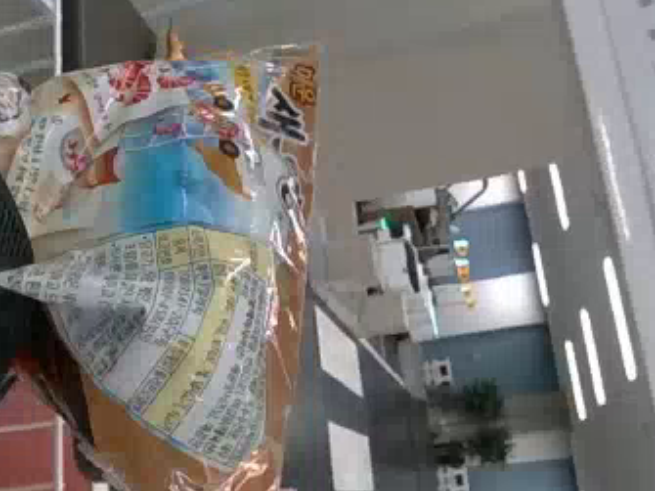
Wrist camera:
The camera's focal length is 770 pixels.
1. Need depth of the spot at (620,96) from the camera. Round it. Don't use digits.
Thirty-two centimetres.
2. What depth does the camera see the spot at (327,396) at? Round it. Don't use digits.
Five hundred sixty-eight centimetres.
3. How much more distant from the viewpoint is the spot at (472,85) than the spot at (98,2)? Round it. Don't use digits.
Fifty-six centimetres.
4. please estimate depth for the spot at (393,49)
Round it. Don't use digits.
One hundred fifty-nine centimetres.
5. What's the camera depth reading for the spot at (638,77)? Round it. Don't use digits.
Thirty-three centimetres.
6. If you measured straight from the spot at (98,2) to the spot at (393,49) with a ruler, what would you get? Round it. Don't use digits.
Sixty-five centimetres.
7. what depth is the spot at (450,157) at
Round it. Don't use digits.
One hundred ninety-eight centimetres.
